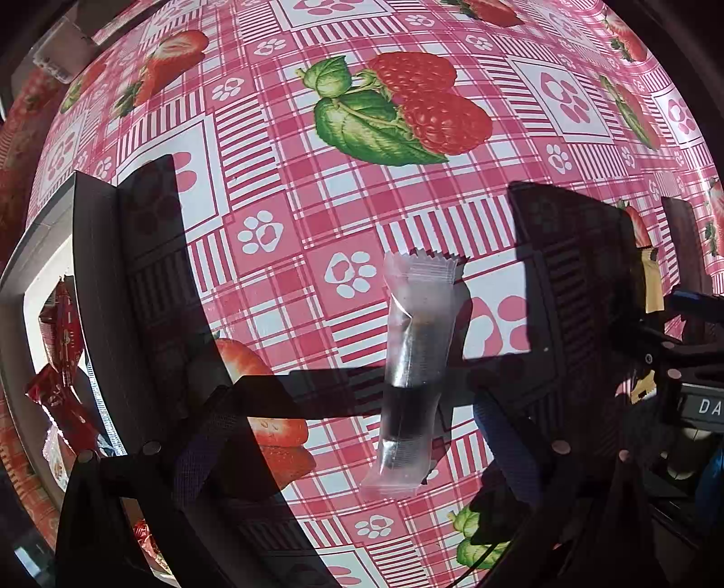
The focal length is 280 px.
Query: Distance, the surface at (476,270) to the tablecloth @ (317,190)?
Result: 13.1 centimeters
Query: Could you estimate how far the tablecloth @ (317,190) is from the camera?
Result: 18.9 centimeters
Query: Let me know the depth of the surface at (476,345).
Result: 19.3 centimeters
